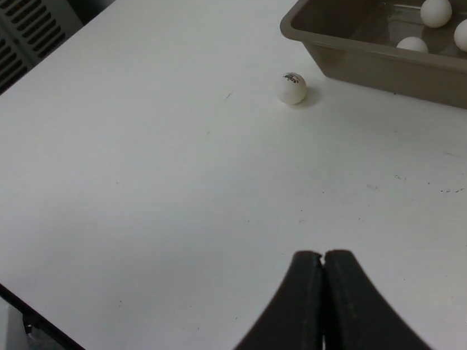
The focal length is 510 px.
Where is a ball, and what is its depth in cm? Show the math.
Position in the image: (435, 12)
Opposite edges: (421, 17), (451, 5)
Size in pixels = √((451 − 421)² + (17 − 5)²) = 32 px
Physical size ≈ 4.0 cm
Depth = focal length × physical size ÷ size in pixels = 510 × 4.0 ÷ 32 = 63.8 cm
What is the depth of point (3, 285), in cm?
57.1
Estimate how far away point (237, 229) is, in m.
0.545
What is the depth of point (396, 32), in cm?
69.2
